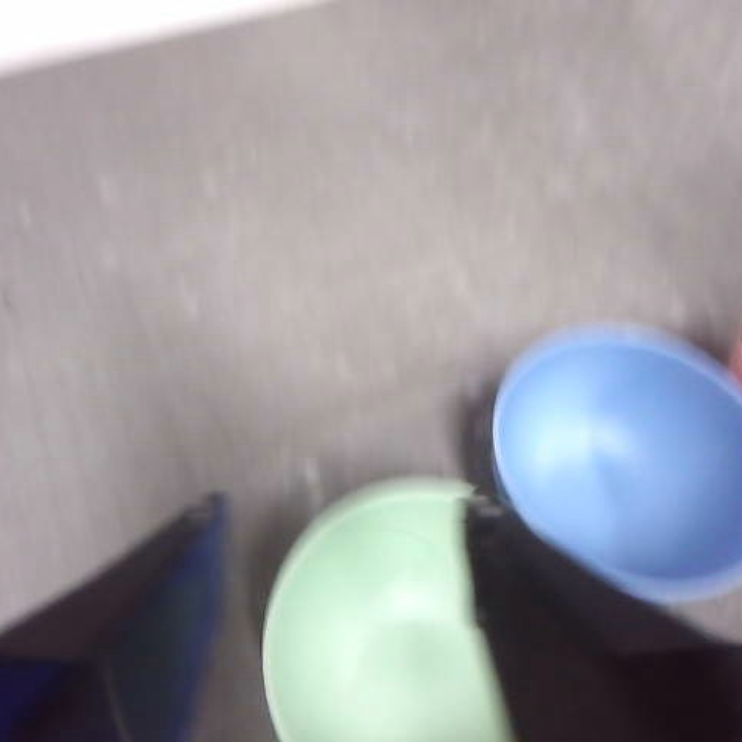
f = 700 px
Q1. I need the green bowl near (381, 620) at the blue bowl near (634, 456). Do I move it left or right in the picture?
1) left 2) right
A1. 2

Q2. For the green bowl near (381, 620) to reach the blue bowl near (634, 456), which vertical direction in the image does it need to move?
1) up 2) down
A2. 1

